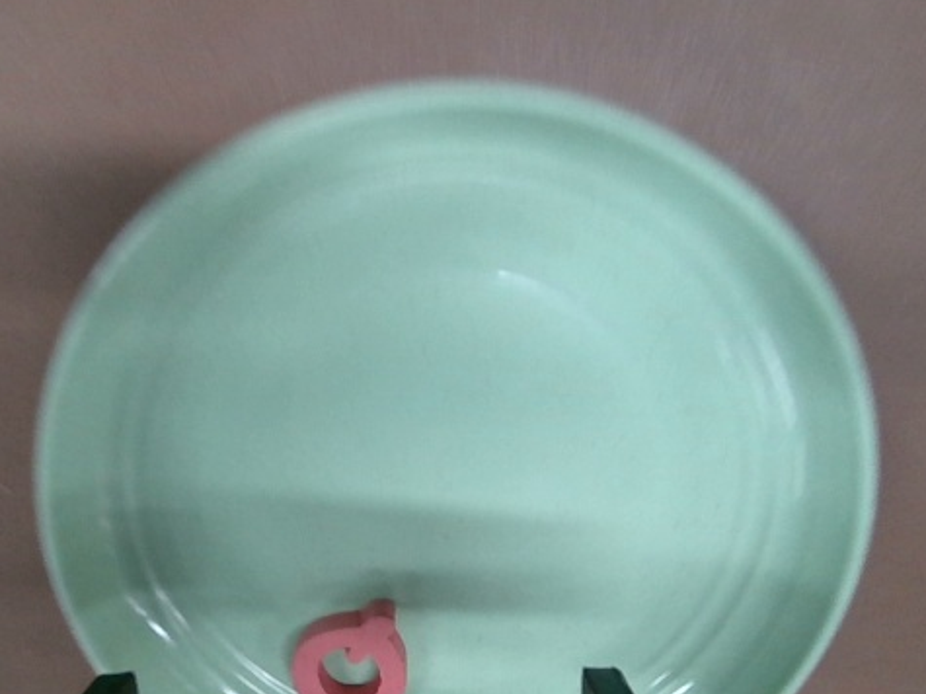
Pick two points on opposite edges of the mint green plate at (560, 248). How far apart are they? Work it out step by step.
Real span: about 19.8 cm
Edge pixels: (90, 661), (817, 267)
Apparent span = sqrt((817 - 90)^2 + (661 - 267)^2) = 827 px
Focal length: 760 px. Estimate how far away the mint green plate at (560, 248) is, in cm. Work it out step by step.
Distance = focal length * real span / apparent span = 760 * 19.8 / 827 = 18.2 cm
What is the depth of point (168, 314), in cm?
18.2
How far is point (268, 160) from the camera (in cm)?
16.4
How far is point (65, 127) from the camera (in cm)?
17.9
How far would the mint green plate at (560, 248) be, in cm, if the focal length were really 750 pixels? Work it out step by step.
Distance = focal length * real span / apparent span = 750 * 19.8 / 827 = 18.0 cm
